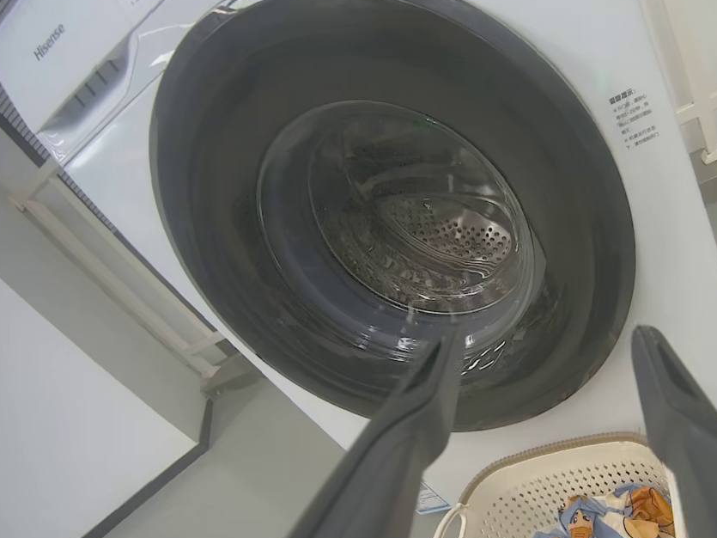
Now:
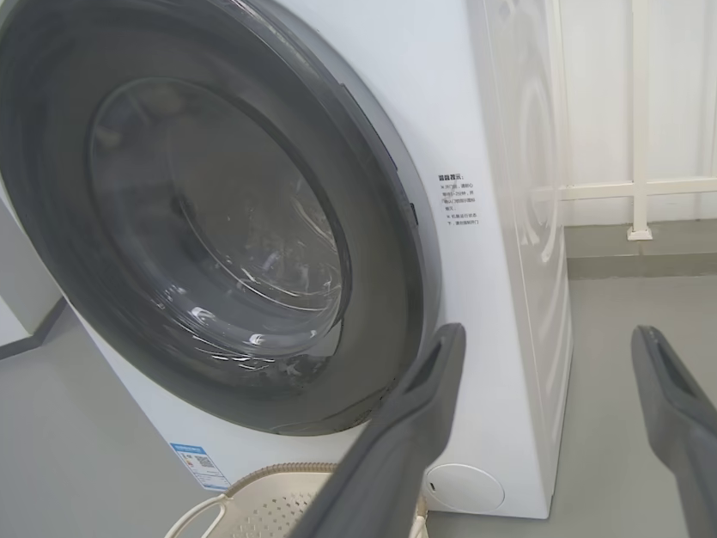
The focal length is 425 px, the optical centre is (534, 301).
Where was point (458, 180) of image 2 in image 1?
[630, 96]
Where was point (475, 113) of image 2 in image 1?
[637, 16]
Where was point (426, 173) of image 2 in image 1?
[594, 101]
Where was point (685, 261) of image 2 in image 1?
out of view
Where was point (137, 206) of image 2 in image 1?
[306, 258]
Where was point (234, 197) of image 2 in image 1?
[394, 215]
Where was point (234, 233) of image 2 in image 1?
[399, 252]
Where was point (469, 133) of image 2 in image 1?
[634, 40]
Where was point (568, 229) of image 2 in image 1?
hidden
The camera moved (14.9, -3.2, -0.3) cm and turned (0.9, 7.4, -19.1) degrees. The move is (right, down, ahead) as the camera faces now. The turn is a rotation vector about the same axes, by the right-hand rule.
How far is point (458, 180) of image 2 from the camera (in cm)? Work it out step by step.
Same point in image 1: (630, 96)
Lens distortion: small
Without the rotation = (630, 96) rotated by (-0.9, -7.4, 19.1) degrees = (632, 142)
Parallax in x = 632 − 458 = 174 px
Pixels from centre = 632 − 534 = 98 px
Depth = (focal length × move right − pixels from centre × move ahead) / parallax = (425 × 14.9 − 98 × (-0.3)) / 174 = (6332.5 − (-29.4)) / 174 = 6361.9 / 174 = 36.6 cm
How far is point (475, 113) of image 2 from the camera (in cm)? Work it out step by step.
Same point in image 1: (637, 16)
Lens distortion: small
Without the rotation = (637, 16) rotated by (-0.9, -7.4, 19.1) degrees = (662, 73)
Parallax in x = 662 − 475 = 187 px
Pixels from centre = 662 − 534 = 128 px
Depth = (focal length × move right − pixels from centre × move ahead) / parallax = (425 × 14.9 − 128 × (-0.3)) / 187 = (6332.5 − (-38.4)) / 187 = 6370.9 / 187 = 34.1 cm
